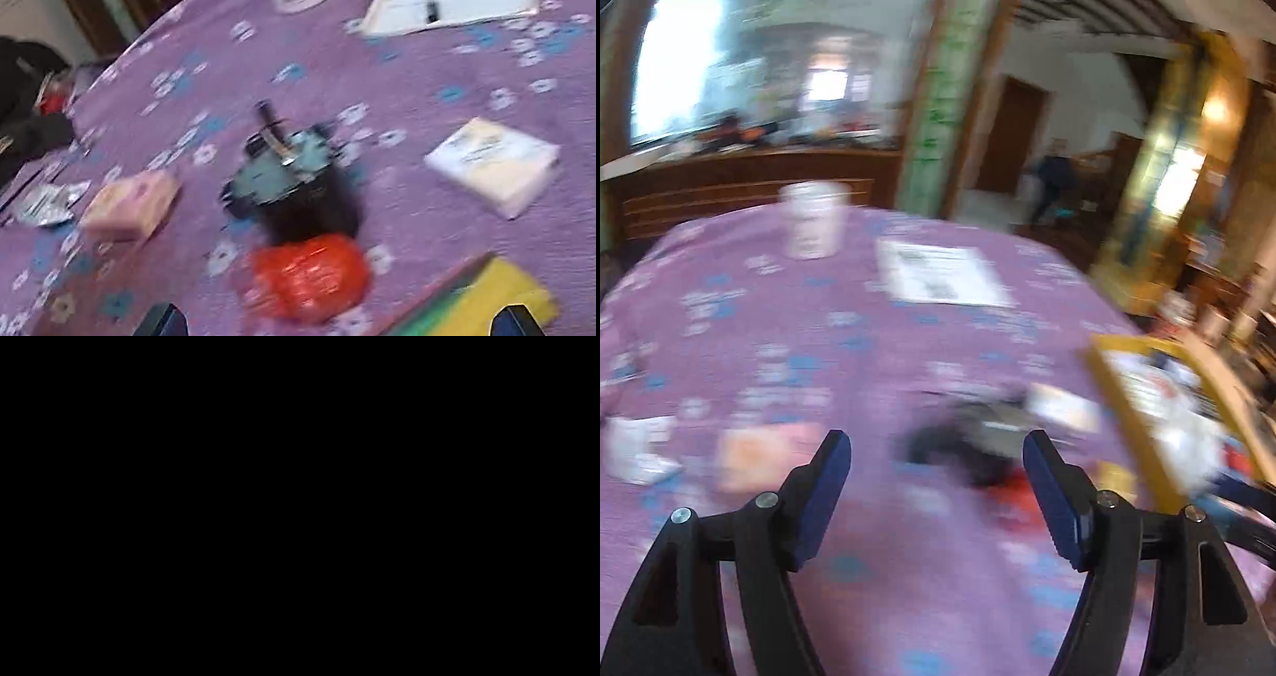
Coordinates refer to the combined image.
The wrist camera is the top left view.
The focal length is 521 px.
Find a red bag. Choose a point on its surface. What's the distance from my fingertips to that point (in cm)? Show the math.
Where the fingertips would meet: at (340, 315), depth ≈ 12.9 cm
Red bag: at (312, 278), depth ≈ 24.7 cm
Forward = object depth - fingertip depth = 24.7 - 12.9 = 11.8 cm
Right of the fingertips ≈ -1.2 cm
Down from the fingertips ≈ 1.5 cm
Straight-line distance = √(forward² + right² + down²) = √(11.8² + (-1.2)² + 1.5²) = 12.0 cm
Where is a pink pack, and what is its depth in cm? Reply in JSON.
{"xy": [134, 207], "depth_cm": 36.3}
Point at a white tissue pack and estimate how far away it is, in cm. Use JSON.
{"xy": [494, 164], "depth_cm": 27.4}
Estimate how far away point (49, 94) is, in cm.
126.6
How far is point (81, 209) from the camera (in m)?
0.449
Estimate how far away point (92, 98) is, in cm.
63.6
